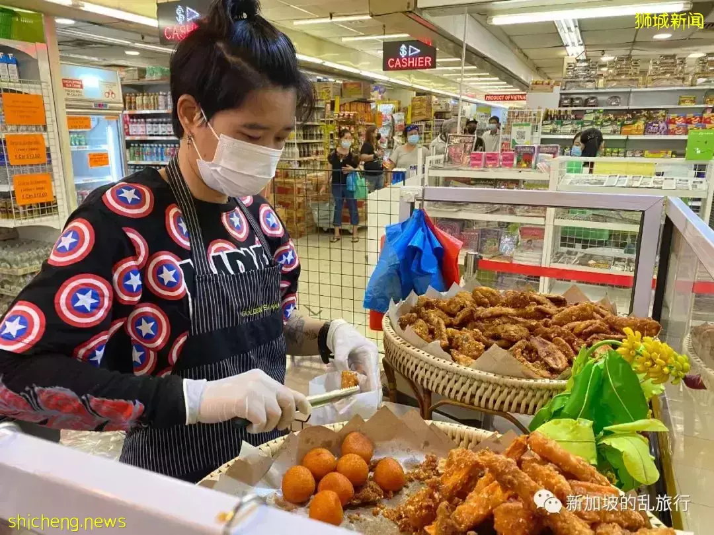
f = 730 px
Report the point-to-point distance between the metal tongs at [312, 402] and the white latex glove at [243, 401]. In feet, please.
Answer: 0.6 feet
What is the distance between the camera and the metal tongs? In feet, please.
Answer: 4.5 feet
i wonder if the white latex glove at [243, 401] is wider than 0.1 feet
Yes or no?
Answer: yes
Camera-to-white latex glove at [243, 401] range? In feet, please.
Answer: 4.1 feet
